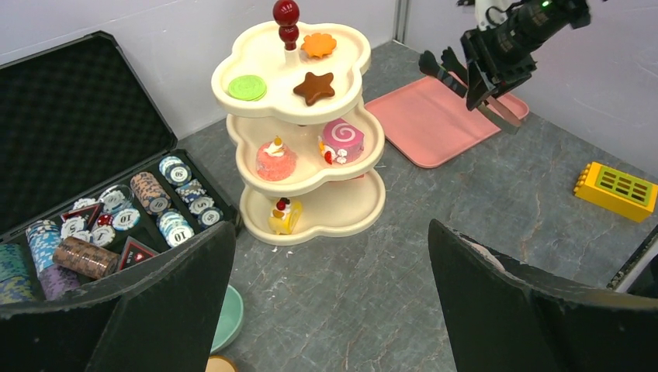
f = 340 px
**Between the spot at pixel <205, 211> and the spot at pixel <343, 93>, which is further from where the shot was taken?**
The spot at pixel <205, 211>.

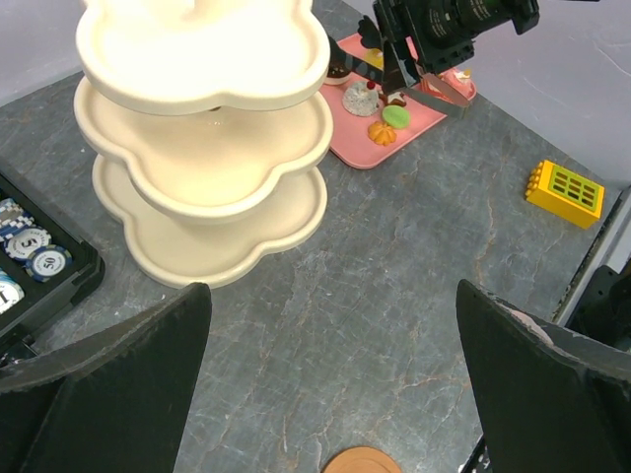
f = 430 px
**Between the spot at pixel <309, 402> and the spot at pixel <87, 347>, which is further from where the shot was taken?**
The spot at pixel <309, 402>.

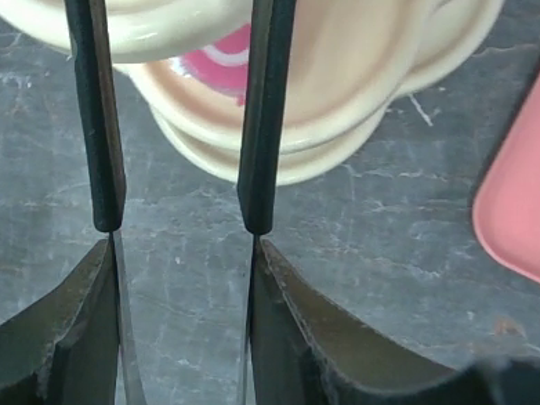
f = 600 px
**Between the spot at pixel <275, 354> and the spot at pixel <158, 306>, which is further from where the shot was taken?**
The spot at pixel <158, 306>.

